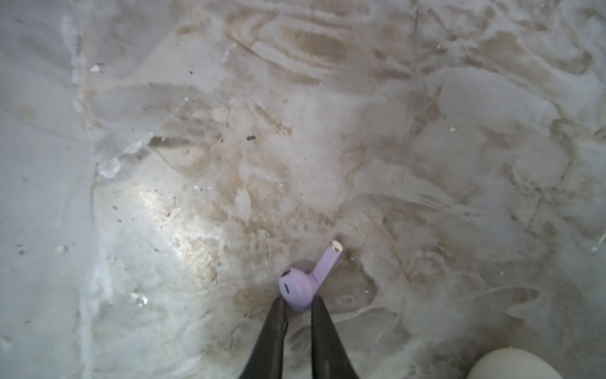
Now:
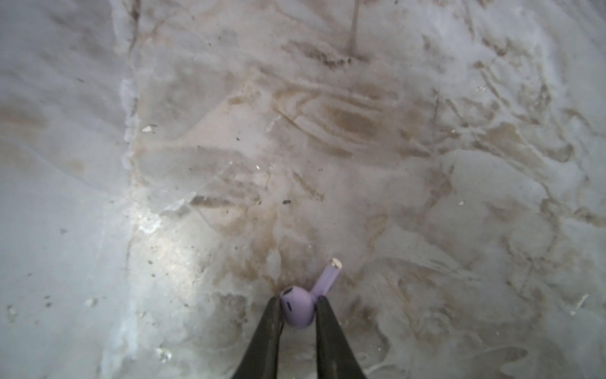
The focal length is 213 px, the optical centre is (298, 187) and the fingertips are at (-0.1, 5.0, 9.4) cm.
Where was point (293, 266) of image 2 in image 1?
[265, 206]
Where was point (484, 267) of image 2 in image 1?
[483, 201]
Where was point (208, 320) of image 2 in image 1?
[180, 264]
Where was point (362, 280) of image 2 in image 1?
[341, 219]
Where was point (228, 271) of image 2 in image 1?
[195, 214]
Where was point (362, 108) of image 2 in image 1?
[327, 27]
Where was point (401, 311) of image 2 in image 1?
[388, 251]
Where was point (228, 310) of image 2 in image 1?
[199, 254]
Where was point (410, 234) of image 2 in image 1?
[393, 167]
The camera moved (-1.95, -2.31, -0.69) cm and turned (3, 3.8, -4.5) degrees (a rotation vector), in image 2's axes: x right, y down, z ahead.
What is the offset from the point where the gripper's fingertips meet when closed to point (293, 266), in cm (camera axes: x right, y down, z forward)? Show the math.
Match in image 1: (265, 206)
Lens distortion: small
Corrected for the turn = (265, 206) rotated by (-3, -3.8, 4.5) degrees = (248, 214)
Disparity in y = 214 − 266 = -52 px
Pixels from centre = 214 − 187 = 27 px
Depth = (focal length × move down − pixels from centre × move ahead) / disparity = (213 × (-2.31) − 27 × (-0.69)) / (-52) = (-492.03 − (-18.63)) / (-52) = -473.4 / (-52) = 9.1 cm
Right of the camera ≈ -0.2 cm
Down from the camera ≈ 3.1 cm
Offset = (right, down, depth) − fingertips = (-0.2, 3.1, 9.1) − (-0.1, 5.0, 9.4) = (-0.1, -1.9, -0.3) cm
Would the fingertips close on that exact spot? no
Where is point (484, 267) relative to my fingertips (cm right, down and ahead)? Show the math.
Match in image 1: (483, 201)
Lens distortion: small
Corrected for the turn = (483, 201) rotated by (-3, -3.8, 4.5) degrees = (459, 225)
Disparity in y = 225 − 267 = -42 px
Pixels from centre = 225 − 187 = 38 px
Depth = (focal length × move down − pixels from centre × move ahead) / disparity = (213 × (-2.31) − 38 × (-0.69)) / (-42) = (-492.03 − (-26.22)) / (-42) = -465.81 / (-42) = 11.1 cm
Right of the camera ≈ 9.7 cm
Down from the camera ≈ 3.9 cm
Offset = (right, down, depth) − fingertips = (9.7, 3.9, 11.1) − (-0.1, 5.0, 9.4) = (9.8, -1.1, 1.7) cm
Would the fingertips close on that exact spot? no
